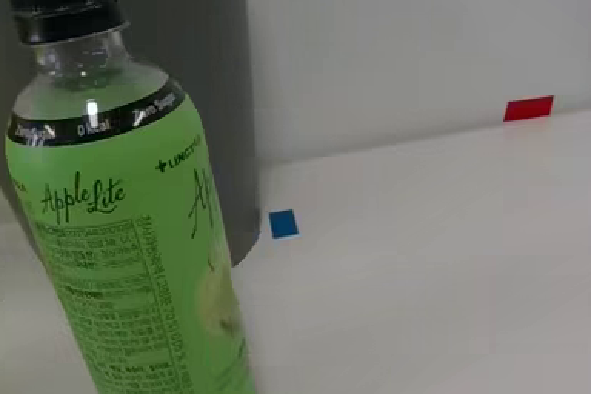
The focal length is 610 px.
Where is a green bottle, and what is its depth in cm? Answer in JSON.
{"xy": [117, 185], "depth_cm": 17.2}
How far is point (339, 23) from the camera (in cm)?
47.9
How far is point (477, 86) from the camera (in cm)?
52.4
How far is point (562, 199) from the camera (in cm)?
41.9
